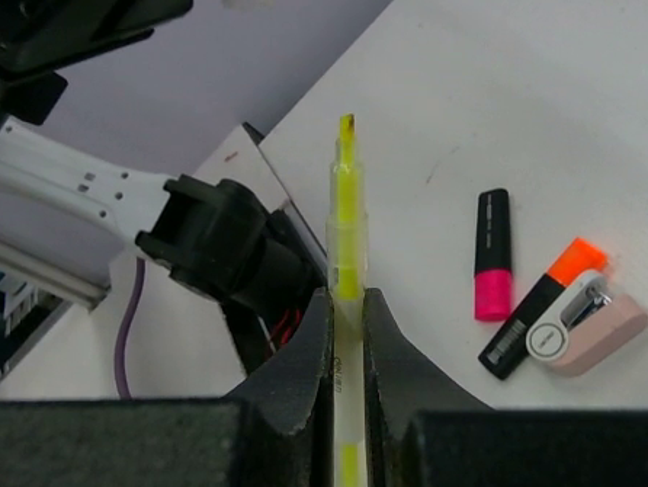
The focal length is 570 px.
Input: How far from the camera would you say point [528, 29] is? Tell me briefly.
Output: The camera sees point [528, 29] at a depth of 50.1 cm.
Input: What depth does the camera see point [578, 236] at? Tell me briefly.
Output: From the lens, point [578, 236] is about 37.9 cm away.
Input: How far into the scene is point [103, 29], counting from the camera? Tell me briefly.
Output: The camera depth at point [103, 29] is 15.2 cm.
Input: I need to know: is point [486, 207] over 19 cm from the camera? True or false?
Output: true
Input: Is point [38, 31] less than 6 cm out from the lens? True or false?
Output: false
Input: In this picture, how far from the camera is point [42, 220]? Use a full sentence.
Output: From where the picture was taken, point [42, 220] is about 71.4 cm away.
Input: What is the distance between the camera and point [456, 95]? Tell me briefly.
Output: The camera's distance to point [456, 95] comes out to 52.3 cm.
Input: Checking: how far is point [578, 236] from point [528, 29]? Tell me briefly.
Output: Point [578, 236] and point [528, 29] sit about 22.6 cm from each other.
